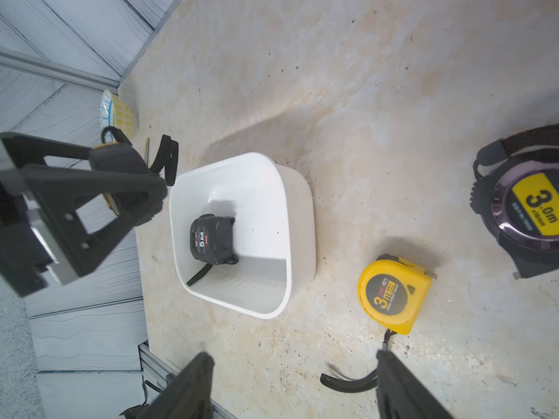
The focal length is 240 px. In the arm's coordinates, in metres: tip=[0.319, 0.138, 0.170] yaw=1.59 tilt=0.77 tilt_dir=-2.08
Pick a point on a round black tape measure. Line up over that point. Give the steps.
Round black tape measure: pixel (546, 206)
Going straight down, the gripper lands at: (400, 274)
Offset right in the picture ≈ 0.080 m
Offset up in the picture ≈ 0.056 m
Picture right, in the arm's axes = (cos(yaw), sin(yaw)) = (cos(1.59), sin(1.59)) = (-0.019, 1.000)
Picture up, in the arm's axes = (-sin(yaw), cos(yaw)) = (-1.000, -0.019)
Move = offset right * picture right + offset up * picture up = 0.080 * (-0.019, 1.000) + 0.056 * (-1.000, -0.019) = (-0.058, 0.079) m
New position = tip + move = (0.319, 0.138) + (-0.058, 0.079) = (0.261, 0.217) m
Distance to move = sqrt((-0.058)^2 + 0.079^2) = 0.098 m
Lined up before the move (within 0.02 m)? 0.098 >= 0.02, so no
